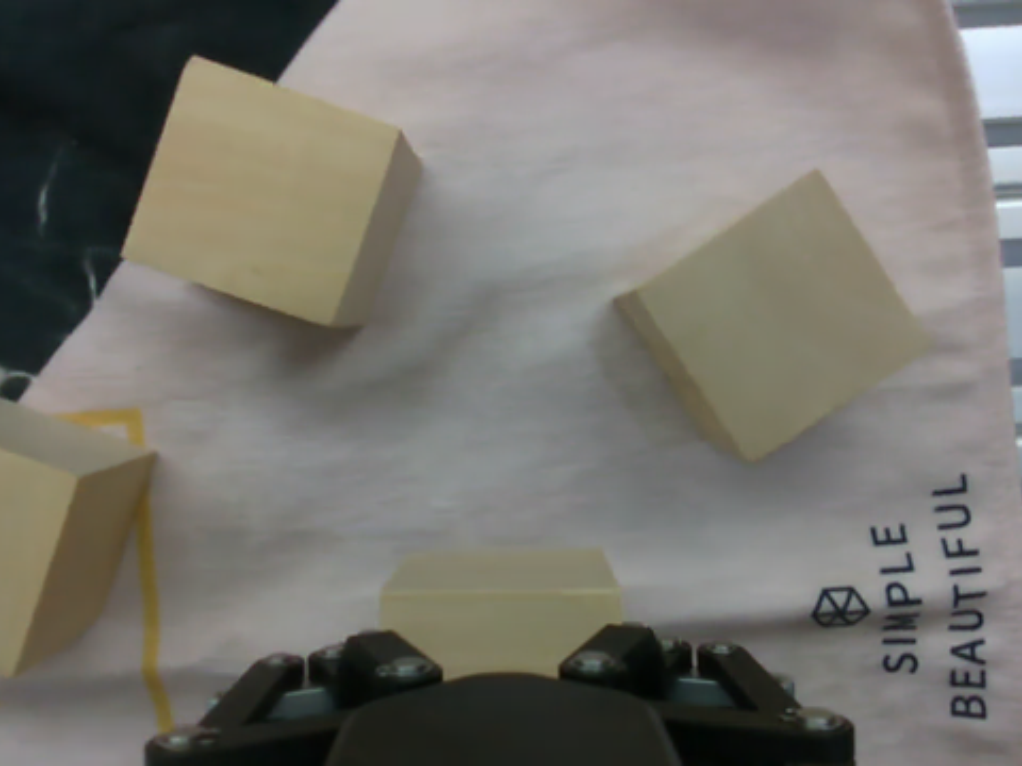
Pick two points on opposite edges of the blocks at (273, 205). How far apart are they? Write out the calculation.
Actual span ≈ 5.8 cm
Edge pixels: (241, 300), (310, 98)
Apparent span = √((310 - 241)² + (300 - 98)²) = 213 px
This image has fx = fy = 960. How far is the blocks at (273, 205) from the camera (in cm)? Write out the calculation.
Distance from the camera = focal length · actual span / apparent span = 960 · 5.8 / 213 = 26.1 cm
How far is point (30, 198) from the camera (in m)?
0.319
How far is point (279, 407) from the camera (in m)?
0.321
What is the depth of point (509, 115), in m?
0.318
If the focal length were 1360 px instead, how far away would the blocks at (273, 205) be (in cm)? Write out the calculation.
Distance from the camera = focal length · actual span / apparent span = 1360 · 5.8 / 213 = 37.0 cm
